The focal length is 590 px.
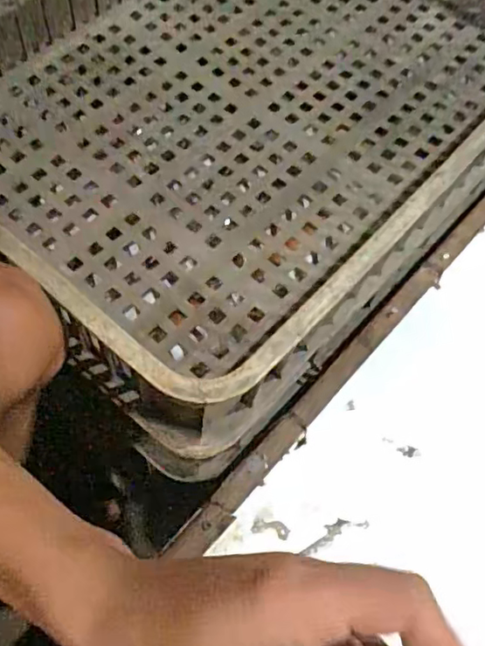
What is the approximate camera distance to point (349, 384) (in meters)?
0.51

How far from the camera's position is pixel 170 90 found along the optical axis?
608 millimetres

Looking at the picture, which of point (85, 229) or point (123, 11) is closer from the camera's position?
point (85, 229)

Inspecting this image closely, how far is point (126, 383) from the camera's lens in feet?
1.39

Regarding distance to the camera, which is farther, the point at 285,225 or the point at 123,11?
the point at 123,11

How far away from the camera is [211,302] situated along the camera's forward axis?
475 mm

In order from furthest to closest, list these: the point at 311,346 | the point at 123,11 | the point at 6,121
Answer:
1. the point at 123,11
2. the point at 6,121
3. the point at 311,346

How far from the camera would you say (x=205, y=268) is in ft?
1.61

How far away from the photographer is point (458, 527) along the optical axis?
47.3 centimetres

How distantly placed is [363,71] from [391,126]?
0.09 meters

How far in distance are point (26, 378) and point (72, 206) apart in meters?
0.24

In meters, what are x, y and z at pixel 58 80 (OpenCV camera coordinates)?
(-0.187, -0.242, 0.596)

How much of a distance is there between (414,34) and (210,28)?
22.2cm

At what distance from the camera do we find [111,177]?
1.771ft

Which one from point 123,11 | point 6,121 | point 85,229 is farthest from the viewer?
point 123,11

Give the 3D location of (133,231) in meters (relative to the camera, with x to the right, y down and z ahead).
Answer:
(-0.096, -0.078, 0.508)

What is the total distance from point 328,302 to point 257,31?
0.42m

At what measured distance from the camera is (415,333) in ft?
1.80

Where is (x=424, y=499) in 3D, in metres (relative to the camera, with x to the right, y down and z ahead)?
(0.143, 0.143, 0.478)

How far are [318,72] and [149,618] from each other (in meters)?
0.58

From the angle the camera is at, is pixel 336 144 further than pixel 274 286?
Yes

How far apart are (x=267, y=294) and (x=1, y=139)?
0.993ft

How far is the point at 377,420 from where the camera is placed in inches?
19.60
